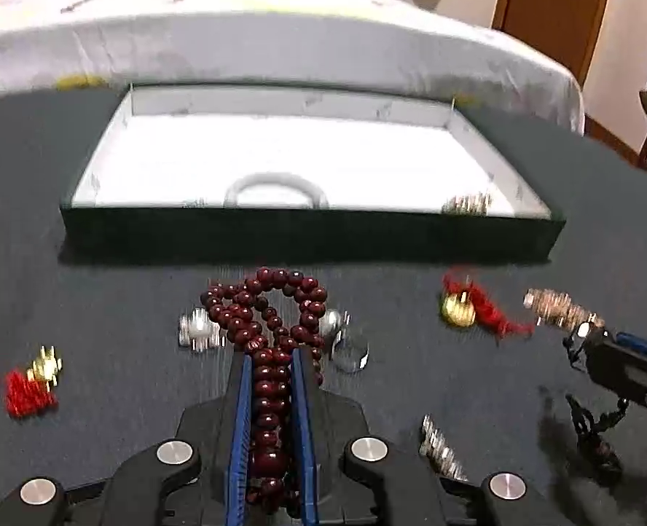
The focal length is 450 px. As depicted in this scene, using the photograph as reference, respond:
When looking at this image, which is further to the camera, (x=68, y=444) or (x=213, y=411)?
(x=68, y=444)

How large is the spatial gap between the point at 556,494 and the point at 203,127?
1.235 feet

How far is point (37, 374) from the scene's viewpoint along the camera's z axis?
0.546ft

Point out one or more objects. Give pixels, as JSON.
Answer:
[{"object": "dark red bead strand", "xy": [267, 319]}]

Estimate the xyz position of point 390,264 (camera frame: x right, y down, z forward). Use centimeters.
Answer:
(4.1, 0.1, 27.2)

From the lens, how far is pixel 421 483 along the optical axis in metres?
0.068

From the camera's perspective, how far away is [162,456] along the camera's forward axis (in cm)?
7.2

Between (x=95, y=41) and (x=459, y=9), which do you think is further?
(x=459, y=9)

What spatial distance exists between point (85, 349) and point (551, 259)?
12.26 inches

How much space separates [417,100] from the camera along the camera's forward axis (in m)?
0.430

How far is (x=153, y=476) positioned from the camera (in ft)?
0.217

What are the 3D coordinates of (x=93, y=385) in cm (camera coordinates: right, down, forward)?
(-10.1, 5.5, 17.5)

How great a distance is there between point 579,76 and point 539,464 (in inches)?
112.26

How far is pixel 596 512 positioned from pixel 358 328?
0.158 meters

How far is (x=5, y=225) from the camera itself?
244mm

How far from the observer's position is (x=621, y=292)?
0.291m

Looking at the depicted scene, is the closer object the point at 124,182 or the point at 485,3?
the point at 124,182

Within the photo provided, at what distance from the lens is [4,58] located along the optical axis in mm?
464
